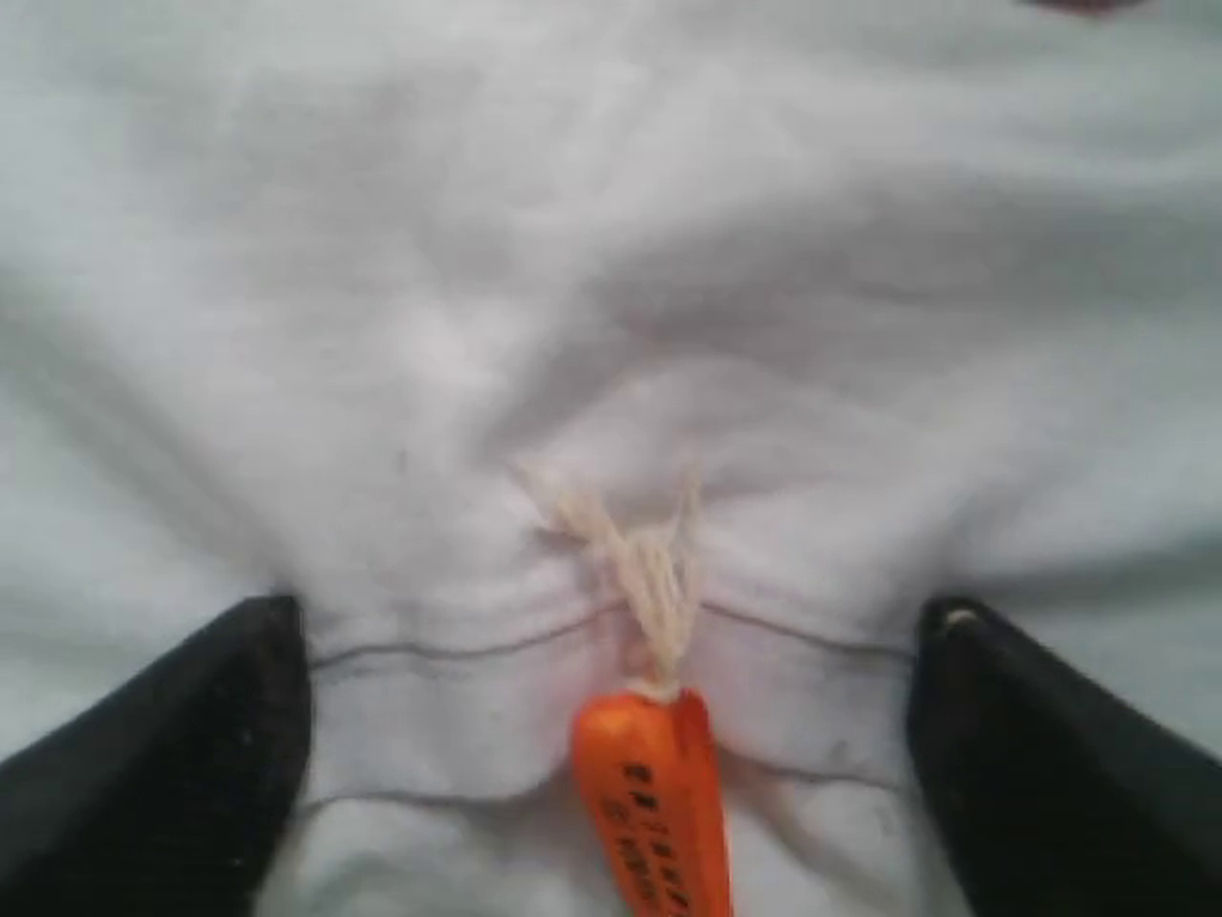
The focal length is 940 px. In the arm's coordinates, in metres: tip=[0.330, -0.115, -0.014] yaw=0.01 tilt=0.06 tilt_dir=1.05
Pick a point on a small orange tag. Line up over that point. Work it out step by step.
Small orange tag: at (642, 753)
Going straight down, the gripper lands at: (620, 667)
Error right in the picture ~ 0.002 m
Error up in the picture ~ 0.001 m
Picture right, in the arm's axes = (cos(yaw), sin(yaw)) = (cos(0.01), sin(0.01)) = (1.000, 0.010)
Picture up, in the arm's axes = (-sin(yaw), cos(yaw)) = (-0.010, 1.000)
Move = error right * picture right + error up * picture up = 0.002 * (1.000, 0.010) + 0.001 * (-0.010, 1.000) = (0.002, 0.001) m
Goal = tip + move = (0.330, -0.115) + (0.002, 0.001) = (0.332, -0.114) m
Distance to move = sqrt(0.002**2 + 0.001**2) = 0.002 m
Lined up before moving (within 0.02 m)? 0.002 < 0.02, so yes
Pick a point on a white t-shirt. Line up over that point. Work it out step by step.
White t-shirt: at (875, 258)
Going straight down, the gripper lands at: (620, 667)
Error right in the picture ~ 0.030 m
Error up in the picture ~ 0.051 m
Picture right, in the arm's axes = (cos(yaw), sin(yaw)) = (cos(0.01), sin(0.01)) = (1.000, 0.010)
Picture up, in the arm's axes = (-sin(yaw), cos(yaw)) = (-0.010, 1.000)
Move = error right * picture right + error up * picture up = 0.030 * (1.000, 0.010) + 0.051 * (-0.010, 1.000) = (0.029, 0.051) m
Goal = tip + move = (0.330, -0.115) + (0.029, 0.051) = (0.359, -0.064) m
Distance to move = sqrt(0.029**2 + 0.051**2) = 0.059 m
Lined up before moving (within 0.02 m)? 0.059 >= 0.02, so no
